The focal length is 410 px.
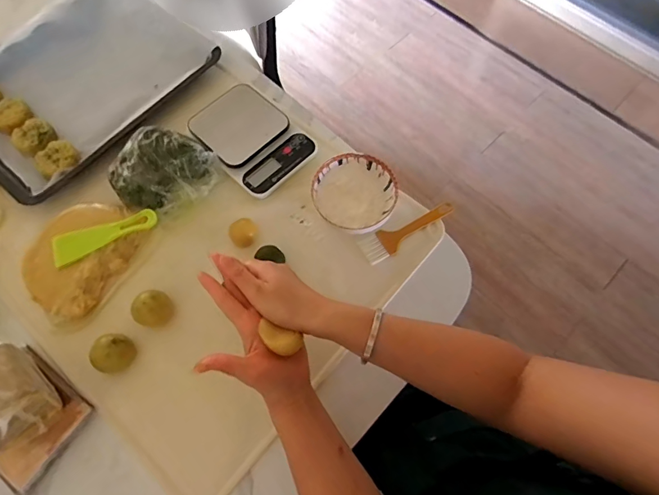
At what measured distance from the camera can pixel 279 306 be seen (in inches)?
16.86

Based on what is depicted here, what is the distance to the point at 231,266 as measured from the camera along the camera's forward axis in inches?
17.79

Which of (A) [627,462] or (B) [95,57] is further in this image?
(B) [95,57]

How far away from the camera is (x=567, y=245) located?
1389 millimetres

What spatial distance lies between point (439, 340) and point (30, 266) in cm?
52.9

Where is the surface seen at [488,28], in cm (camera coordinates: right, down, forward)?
(78.0, -107.6, 202.9)

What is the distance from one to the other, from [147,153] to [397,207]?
354 mm

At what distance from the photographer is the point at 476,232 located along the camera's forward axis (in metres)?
1.422

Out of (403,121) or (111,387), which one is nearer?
(111,387)

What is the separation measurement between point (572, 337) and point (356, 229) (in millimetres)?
1119

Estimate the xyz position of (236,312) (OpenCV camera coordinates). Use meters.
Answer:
(-0.099, 0.069, 0.440)

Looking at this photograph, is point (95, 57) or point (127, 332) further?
point (95, 57)

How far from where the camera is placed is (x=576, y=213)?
1392 millimetres

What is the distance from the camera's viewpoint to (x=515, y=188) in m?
1.489

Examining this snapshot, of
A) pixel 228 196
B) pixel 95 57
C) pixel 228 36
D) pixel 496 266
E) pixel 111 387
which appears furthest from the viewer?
pixel 496 266

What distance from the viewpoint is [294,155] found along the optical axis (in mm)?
624

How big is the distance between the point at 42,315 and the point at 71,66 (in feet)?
1.352

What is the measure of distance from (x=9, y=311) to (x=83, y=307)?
4.66 inches

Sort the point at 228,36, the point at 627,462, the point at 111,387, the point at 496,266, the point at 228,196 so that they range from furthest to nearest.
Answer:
1. the point at 496,266
2. the point at 228,36
3. the point at 228,196
4. the point at 111,387
5. the point at 627,462

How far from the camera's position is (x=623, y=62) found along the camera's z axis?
170.4cm

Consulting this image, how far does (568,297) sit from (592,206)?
32.2 cm

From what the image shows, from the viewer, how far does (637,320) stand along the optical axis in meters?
1.358

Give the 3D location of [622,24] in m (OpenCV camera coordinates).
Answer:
(1.190, -0.904, 1.675)
